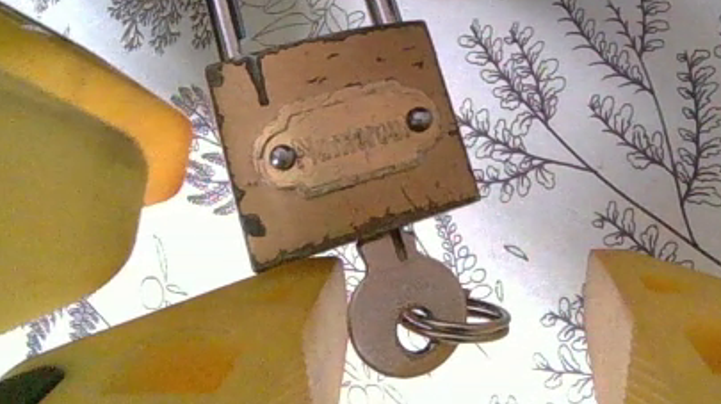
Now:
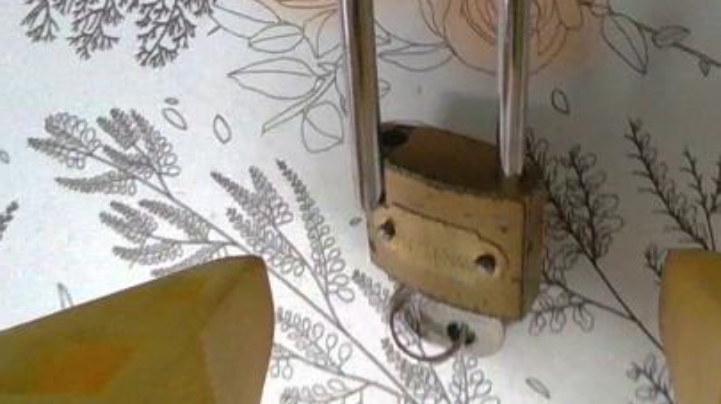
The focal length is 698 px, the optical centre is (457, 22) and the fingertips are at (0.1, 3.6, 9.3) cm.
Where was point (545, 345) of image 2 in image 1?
[516, 211]
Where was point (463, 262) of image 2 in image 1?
[396, 130]
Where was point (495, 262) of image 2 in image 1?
[427, 113]
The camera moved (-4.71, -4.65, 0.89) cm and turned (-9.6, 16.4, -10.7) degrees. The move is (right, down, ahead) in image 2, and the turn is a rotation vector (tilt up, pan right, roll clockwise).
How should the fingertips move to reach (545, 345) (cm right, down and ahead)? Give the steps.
Same point in image 1: (516, 211)
Lens distortion: small
Corrected for the turn = (516, 211) rotated by (9.6, -16.4, 10.7) degrees = (291, 81)
Disparity in y = 81 - 345 = -264 px
Pixels from centre = 81 - 22 = 59 px
Depth = (focal length * move down - pixels from centre * move ahead) / disparity = (698 * (-4.65) - 59 * 0.89) / (-264) = (-3245.7 - 52.51) / (-264) = -3298.21 / (-264) = 12.5 cm
Right of the camera = (x - centre x) * depth / focal length = (545 - 457) * 12.5 / 698 = 1.6 cm
Down from the camera = (y - centre y) * depth / focal length = (345 - 22) * 12.5 / 698 = 5.8 cm
Offset = (right, down, depth) - fingertips = (1.6, 5.8, 12.5) - (0.1, 3.6, 9.3) = (1.5, 2.2, 3.2) cm
Would closing now pinch that exact spot? no
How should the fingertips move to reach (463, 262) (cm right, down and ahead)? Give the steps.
Same point in image 1: (396, 130)
Lens distortion: small
Corrected for the turn = (396, 130) rotated by (9.6, -16.4, 10.7) degrees = (177, -18)
Disparity in x = 177 - 463 = -286 px
Pixels from centre = 177 - 457 = -280 px
Depth = (focal length * move right - pixels from centre * move ahead) / disparity = (698 * (-4.71) - (-280) * 0.89) / (-286) = (-3287.58 - (-249.2)) / (-286) = -3038.38 / (-286) = 10.6 cm
Right of the camera = (x - centre x) * depth / focal length = (463 - 457) * 10.6 / 698 = 0.1 cm
Down from the camera = (y - centre y) * depth / focal length = (262 - 22) * 10.6 / 698 = 3.6 cm
Offset = (right, down, depth) - fingertips = (0.1, 3.6, 10.6) - (0.1, 3.6, 9.3) = (0.0, 0.0, 1.3) cm
Would closing now pinch that exact spot? maybe
